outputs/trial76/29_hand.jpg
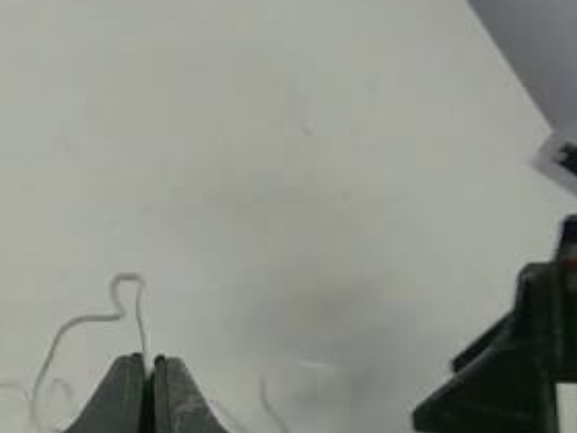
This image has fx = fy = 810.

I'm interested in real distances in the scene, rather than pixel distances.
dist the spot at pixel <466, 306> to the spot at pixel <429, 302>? Roughly 0.037 metres.
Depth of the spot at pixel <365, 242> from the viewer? Roughly 0.692 metres.
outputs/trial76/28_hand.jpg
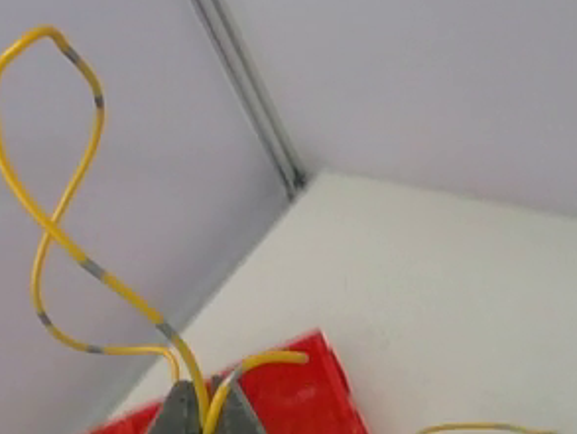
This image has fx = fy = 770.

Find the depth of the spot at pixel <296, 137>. Roughly 1.153 metres.
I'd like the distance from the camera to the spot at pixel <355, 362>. Roughly 0.873 metres.
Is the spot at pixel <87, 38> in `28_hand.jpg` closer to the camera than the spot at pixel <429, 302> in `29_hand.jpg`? No.
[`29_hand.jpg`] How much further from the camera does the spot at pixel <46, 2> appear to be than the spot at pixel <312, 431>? Roughly 0.101 metres.
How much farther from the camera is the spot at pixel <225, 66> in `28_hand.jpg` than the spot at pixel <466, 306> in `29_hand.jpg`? 0.379 metres.
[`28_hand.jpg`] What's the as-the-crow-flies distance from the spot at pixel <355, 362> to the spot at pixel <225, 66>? Roughly 0.457 metres.
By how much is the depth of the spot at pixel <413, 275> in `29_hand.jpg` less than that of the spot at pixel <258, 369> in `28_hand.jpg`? 0.152 metres.
